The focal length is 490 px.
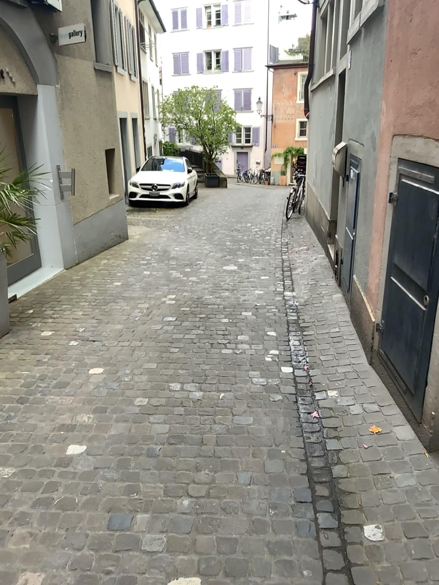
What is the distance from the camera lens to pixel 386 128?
2883 millimetres

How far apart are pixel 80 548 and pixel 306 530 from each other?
0.91m

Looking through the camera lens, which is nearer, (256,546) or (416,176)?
(256,546)

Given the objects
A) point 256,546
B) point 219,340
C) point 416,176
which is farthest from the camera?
point 219,340

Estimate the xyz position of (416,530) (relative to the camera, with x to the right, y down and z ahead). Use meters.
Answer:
(0.79, 0.98, 1.95)

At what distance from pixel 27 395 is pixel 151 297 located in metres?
2.02

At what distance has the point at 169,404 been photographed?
2.99m

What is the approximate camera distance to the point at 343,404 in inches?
115

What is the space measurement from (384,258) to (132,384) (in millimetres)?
1819

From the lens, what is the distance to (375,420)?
272 cm

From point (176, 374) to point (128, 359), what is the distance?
45 cm

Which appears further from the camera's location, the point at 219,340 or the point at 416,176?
the point at 219,340

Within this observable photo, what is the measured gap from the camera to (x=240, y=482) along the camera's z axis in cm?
229

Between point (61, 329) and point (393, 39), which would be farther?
point (61, 329)

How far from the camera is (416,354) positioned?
2516mm

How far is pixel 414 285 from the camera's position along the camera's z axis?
255cm

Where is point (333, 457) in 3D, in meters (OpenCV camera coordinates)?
(0.58, 0.86, 2.45)

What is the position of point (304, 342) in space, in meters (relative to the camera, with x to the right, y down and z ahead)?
(0.68, 0.45, 3.87)

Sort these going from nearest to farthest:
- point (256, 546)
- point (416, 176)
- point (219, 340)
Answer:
point (256, 546)
point (416, 176)
point (219, 340)

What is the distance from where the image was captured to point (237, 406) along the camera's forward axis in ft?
9.73

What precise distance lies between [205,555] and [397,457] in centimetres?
109

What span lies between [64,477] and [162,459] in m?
0.47

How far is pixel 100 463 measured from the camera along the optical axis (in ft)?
7.90
